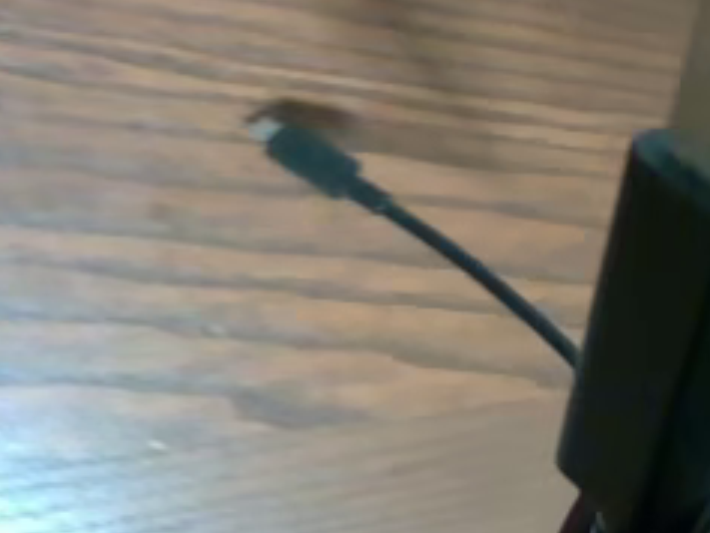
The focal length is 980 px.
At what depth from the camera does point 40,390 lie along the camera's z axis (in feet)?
0.793

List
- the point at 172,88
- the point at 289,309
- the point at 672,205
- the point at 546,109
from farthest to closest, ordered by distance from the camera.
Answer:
the point at 546,109, the point at 289,309, the point at 172,88, the point at 672,205

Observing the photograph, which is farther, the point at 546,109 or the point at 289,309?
the point at 546,109

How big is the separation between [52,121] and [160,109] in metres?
0.023

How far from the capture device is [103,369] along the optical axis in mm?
246

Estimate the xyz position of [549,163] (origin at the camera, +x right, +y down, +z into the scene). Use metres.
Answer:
(0.058, -0.031, 0.288)

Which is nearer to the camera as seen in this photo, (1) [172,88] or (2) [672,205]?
(2) [672,205]

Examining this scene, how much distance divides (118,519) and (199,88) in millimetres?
106

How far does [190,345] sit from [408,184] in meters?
0.070

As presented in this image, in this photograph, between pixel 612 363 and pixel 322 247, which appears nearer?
pixel 612 363

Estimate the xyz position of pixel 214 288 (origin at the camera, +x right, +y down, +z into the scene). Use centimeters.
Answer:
(-3.3, 0.6, 25.4)

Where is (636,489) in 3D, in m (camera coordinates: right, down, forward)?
(0.022, 0.018, 0.075)

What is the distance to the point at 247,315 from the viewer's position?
0.846ft

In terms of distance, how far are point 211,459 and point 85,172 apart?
78mm

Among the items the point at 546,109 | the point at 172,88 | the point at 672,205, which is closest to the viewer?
the point at 672,205

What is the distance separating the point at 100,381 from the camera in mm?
247

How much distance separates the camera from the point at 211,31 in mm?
242

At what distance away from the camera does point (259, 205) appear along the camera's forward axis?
0.254m

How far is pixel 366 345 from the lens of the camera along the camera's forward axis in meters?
0.274

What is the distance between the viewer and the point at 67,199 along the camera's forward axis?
23.6cm

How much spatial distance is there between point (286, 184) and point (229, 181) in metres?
0.014

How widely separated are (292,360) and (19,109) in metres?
0.087

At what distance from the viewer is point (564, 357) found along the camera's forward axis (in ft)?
0.996
